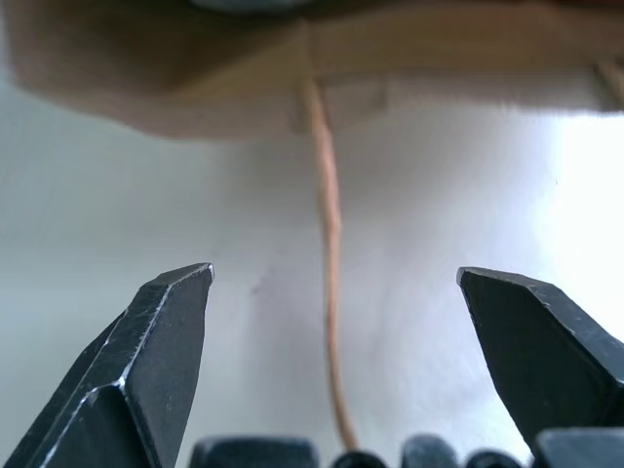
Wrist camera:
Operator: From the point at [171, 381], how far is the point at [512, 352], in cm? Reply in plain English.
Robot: Straight-line distance, the point at [171, 381] to the point at [512, 352]: 6.9 cm.
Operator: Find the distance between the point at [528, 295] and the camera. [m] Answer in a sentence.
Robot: The point at [528, 295] appears at a camera distance of 0.076 m.
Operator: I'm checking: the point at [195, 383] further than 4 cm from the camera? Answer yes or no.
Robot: Yes
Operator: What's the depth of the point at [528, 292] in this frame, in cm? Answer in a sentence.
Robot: From the viewpoint of this photo, the point at [528, 292] is 7.6 cm away.
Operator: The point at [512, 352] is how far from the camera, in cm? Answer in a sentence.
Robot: Relative to the camera, the point at [512, 352] sits at a depth of 8.0 cm.
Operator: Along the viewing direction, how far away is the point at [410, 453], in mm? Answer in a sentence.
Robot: Relative to the camera, the point at [410, 453] sits at a depth of 57 mm.
